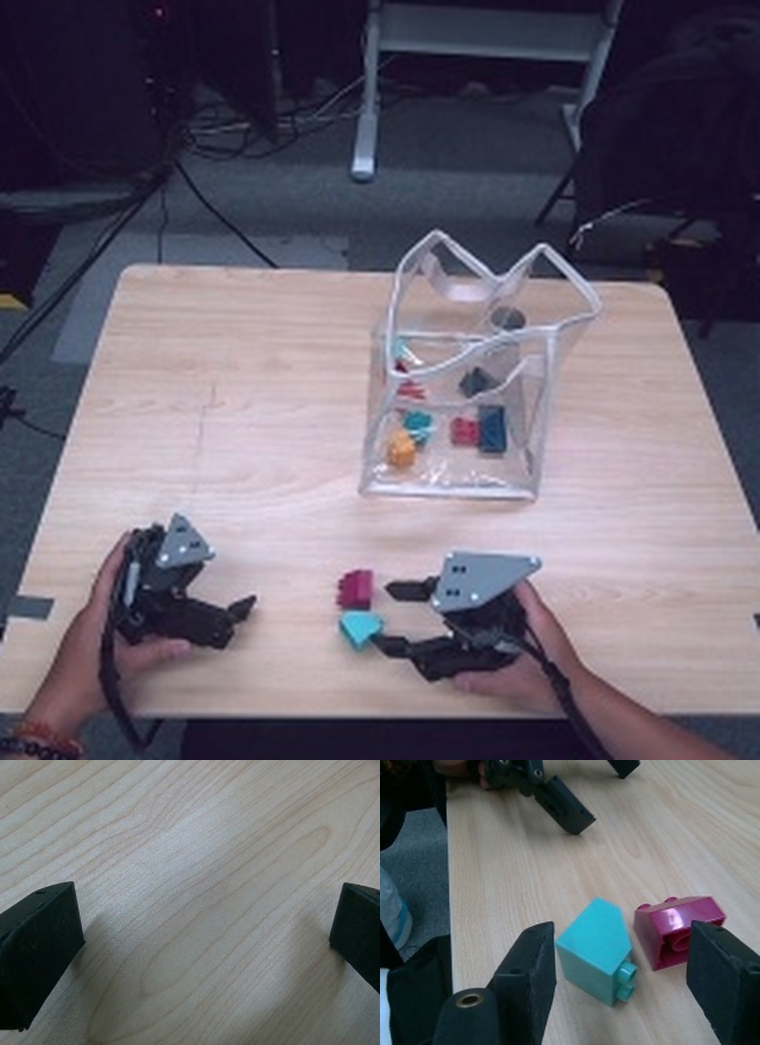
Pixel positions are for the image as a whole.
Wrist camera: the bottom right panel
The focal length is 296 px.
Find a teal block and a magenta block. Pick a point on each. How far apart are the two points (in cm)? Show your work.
Teal block: pixel (595, 949), depth ~ 12.2 cm
Magenta block: pixel (677, 930), depth ~ 12.7 cm
Offset across the image ~ 3.6 cm
Depth offset = 12.7 - 12.2 = 0.5 cm
Distance = sqrt(offset across the image**2 + depth offset**2) = sqrt(3.6**2 + 0.5**2) = 3.6 cm
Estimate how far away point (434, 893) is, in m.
1.154
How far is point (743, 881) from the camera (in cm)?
18.5
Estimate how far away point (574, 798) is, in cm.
20.0
